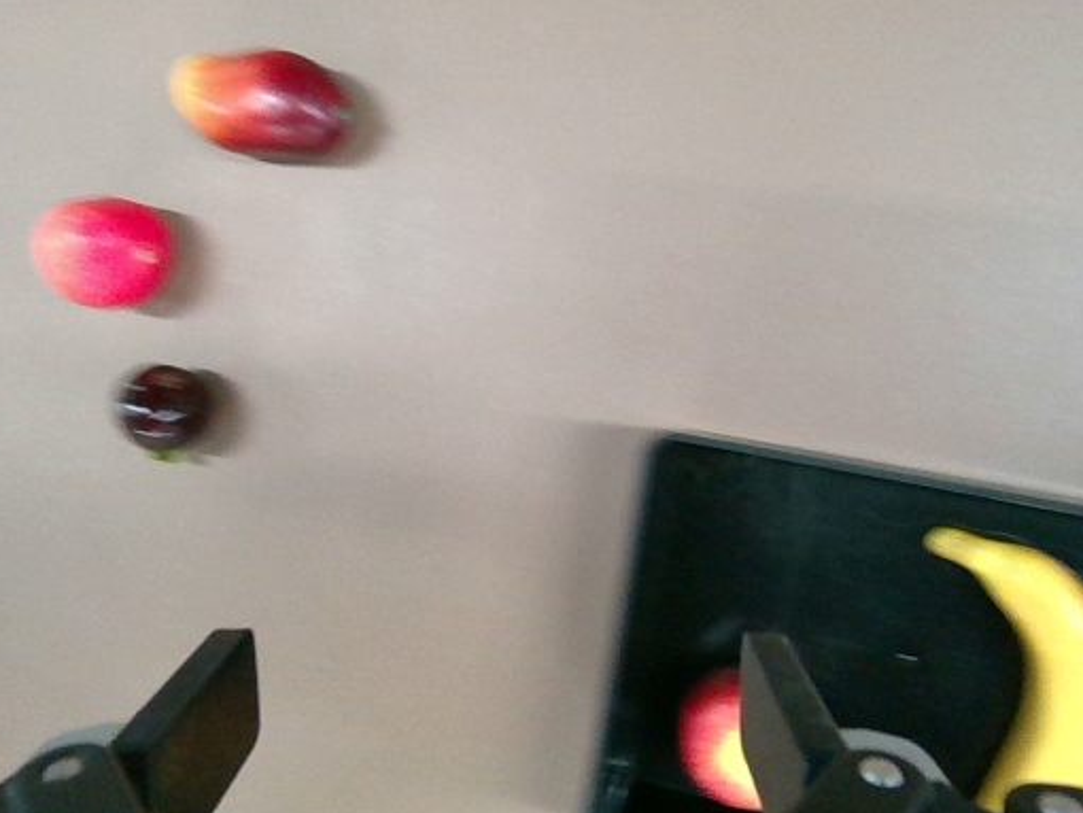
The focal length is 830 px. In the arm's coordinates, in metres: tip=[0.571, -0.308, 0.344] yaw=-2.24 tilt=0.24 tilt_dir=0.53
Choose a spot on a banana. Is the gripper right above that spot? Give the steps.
Banana: at (1064, 663)
Spot straight below the gripper: (662, 466)
Gap right in the picture ≈ 0.211 m
Gap up in the picture ≈ -0.099 m
Picture right, in the arm's axes = (cos(yaw), sin(yaw)) = (cos(-2.24), sin(-2.24)) = (-0.620, -0.784)
Picture up, in the arm's axes = (-sin(yaw), cos(yaw)) = (0.784, -0.620)
Move = gap right * picture right + gap up * picture up = 0.211 * (-0.620, -0.784) + (-0.099) * (0.784, -0.620) = (-0.208, -0.104) m
New position = tip + move = (0.571, -0.308) + (-0.208, -0.104) = (0.363, -0.412) m
Distance to move = sqrt((-0.208)^2 + (-0.104)^2) = 0.233 m
Lined up (within 0.02 m)? 0.233 >= 0.02, so no
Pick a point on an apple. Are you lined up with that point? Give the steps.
Apple: at (714, 741)
Spot straight below the gripper: (662, 466)
Gap right in the picture ≈ 0.031 m
Gap up in the picture ≈ -0.140 m
Picture right, in the arm's axes = (cos(yaw), sin(yaw)) = (cos(-2.24), sin(-2.24)) = (-0.620, -0.784)
Picture up, in the arm's axes = (-sin(yaw), cos(yaw)) = (0.784, -0.620)
Move = gap right * picture right + gap up * picture up = 0.031 * (-0.620, -0.784) + (-0.140) * (0.784, -0.620) = (-0.129, 0.062) m
New position = tip + move = (0.571, -0.308) + (-0.129, 0.062) = (0.442, -0.246) m
Distance to move = sqrt((-0.129)^2 + 0.062^2) = 0.143 m
Lined up (within 0.02 m)? 0.143 >= 0.02, so no
